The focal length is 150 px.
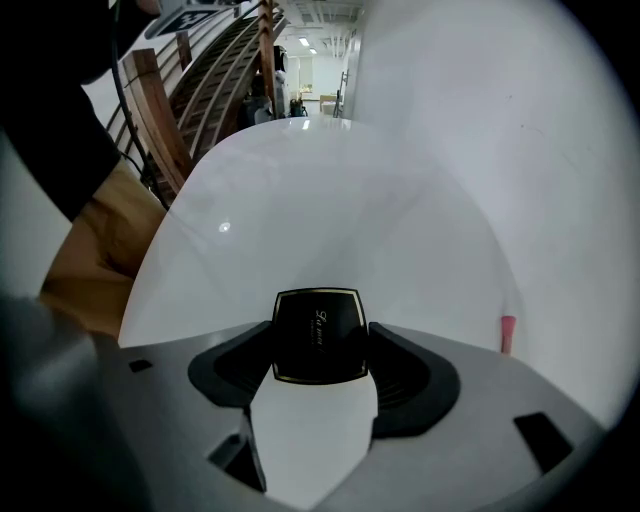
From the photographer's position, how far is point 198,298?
123 millimetres

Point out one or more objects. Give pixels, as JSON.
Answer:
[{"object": "wooden railing", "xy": [161, 111]}, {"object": "black square compact", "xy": [318, 337]}]

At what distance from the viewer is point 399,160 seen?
10.77 inches

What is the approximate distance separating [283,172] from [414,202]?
0.693ft

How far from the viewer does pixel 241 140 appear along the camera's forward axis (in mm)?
317

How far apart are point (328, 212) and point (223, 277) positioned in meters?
0.139

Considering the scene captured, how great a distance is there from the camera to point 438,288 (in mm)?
134

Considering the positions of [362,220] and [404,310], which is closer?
[404,310]

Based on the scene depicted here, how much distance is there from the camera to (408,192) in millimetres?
211

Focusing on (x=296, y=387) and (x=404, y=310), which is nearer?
(x=296, y=387)

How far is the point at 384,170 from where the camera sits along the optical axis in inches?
9.56

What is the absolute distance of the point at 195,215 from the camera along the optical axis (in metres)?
0.179

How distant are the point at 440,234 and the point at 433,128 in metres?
0.419

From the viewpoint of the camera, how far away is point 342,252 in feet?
0.509

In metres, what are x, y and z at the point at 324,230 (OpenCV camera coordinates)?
(0.004, -0.024, 0.168)

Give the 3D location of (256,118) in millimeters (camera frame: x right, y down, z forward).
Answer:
(-774, -1606, 1385)

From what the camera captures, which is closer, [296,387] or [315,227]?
[296,387]

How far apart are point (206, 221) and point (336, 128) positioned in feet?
1.370
